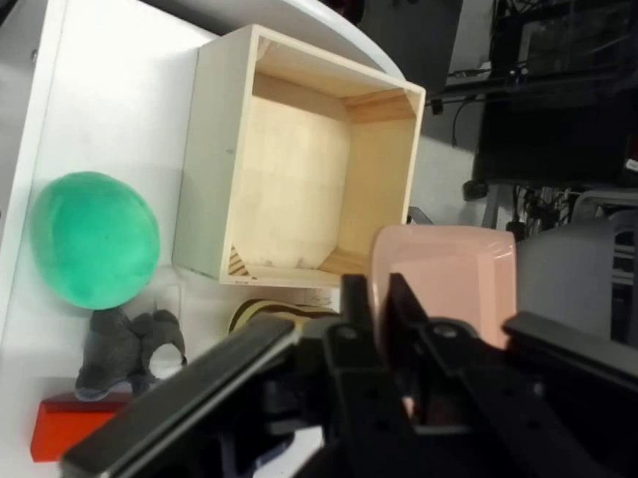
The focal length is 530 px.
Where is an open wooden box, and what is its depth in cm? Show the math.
Location: (296, 169)
Endpoints: (185, 146), (411, 180)
Size in the image = sqrt((411 - 185)**2 + (180 - 146)**2) = 229 px
True size ~ 14.6 cm
Depth = focal length * true size / size in the image = 530 * 14.6 / 229 = 33.8 cm
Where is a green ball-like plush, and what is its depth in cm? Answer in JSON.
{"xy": [96, 239], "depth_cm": 24.3}
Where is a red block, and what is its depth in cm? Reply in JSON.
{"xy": [70, 426], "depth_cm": 29.4}
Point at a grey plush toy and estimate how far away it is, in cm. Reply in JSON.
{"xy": [127, 351], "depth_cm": 29.1}
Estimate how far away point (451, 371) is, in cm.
10.9
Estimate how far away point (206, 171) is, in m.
0.297
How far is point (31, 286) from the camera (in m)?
0.281
